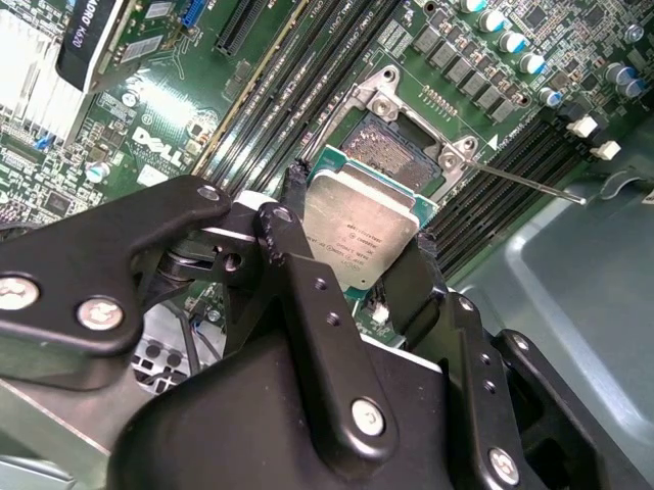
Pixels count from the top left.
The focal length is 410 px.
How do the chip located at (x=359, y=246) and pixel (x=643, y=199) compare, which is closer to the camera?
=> The chip located at (x=359, y=246) is the nearer one.
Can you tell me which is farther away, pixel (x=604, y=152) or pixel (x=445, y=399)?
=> My answer is pixel (x=604, y=152).
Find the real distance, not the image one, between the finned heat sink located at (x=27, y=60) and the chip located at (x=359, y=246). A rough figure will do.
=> They're about 17 cm apart.
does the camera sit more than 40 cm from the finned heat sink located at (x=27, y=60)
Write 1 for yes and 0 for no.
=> 0
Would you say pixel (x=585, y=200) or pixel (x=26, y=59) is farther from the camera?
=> Pixel (x=585, y=200), it's more distant.
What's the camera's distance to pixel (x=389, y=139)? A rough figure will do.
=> The camera is 21 cm from pixel (x=389, y=139).
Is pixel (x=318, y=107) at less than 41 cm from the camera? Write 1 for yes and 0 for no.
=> 1
